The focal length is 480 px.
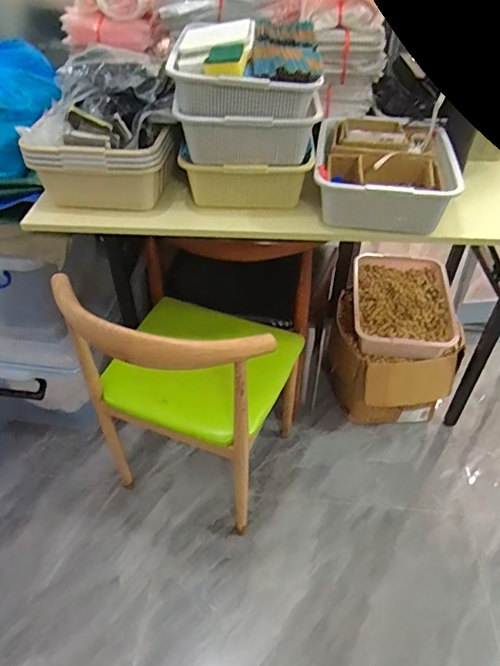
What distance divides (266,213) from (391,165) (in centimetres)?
26.7

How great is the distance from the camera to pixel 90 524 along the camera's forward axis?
1.280 m

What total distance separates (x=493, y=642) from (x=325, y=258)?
1080 millimetres

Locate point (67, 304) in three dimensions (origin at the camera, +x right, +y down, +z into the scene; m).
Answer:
(-0.316, -0.049, 0.835)

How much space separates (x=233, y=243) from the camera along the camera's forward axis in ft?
3.333

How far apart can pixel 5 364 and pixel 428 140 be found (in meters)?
1.203

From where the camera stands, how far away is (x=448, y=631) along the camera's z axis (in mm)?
1120

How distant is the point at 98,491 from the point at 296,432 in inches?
23.66

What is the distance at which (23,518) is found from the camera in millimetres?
1295

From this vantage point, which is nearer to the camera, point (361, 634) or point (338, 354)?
point (361, 634)

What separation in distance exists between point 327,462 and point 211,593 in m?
0.475

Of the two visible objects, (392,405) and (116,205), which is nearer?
(116,205)

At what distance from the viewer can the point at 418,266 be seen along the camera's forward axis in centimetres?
147.9

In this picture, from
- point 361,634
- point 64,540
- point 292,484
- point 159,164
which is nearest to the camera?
point 159,164

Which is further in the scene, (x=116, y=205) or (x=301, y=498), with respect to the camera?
(x=301, y=498)

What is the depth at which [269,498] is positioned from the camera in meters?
1.338

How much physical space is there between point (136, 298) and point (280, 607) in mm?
880

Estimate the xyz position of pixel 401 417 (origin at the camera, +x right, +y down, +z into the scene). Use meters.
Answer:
(0.480, 0.270, 1.534)

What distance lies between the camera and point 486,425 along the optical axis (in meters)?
1.531

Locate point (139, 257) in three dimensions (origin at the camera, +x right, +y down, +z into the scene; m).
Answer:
(-0.297, -0.204, 1.301)

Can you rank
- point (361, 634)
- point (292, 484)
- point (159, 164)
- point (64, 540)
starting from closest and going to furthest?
point (159, 164)
point (361, 634)
point (64, 540)
point (292, 484)

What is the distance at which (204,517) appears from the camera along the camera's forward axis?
4.258 feet

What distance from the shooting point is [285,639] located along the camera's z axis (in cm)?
109.9
